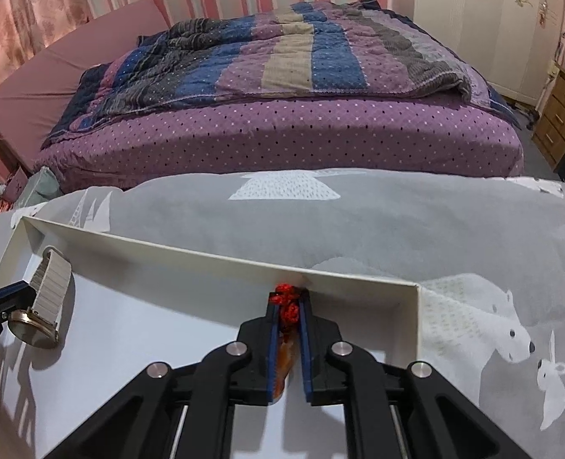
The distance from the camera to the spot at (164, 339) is 12.4 centimetres.
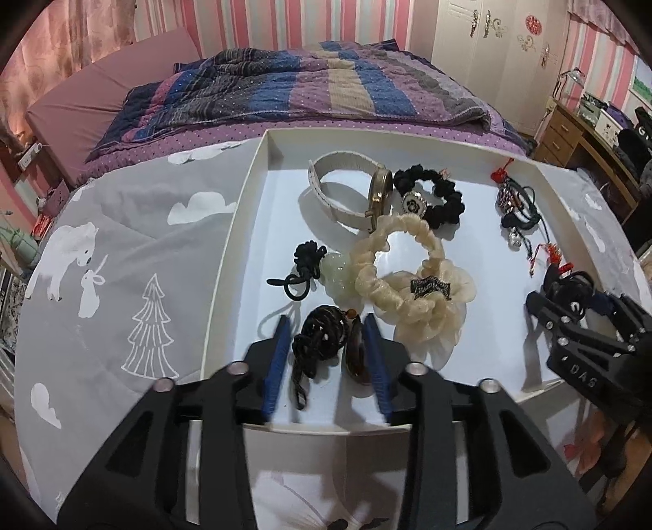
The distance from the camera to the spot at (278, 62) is 108.8 centimetres.
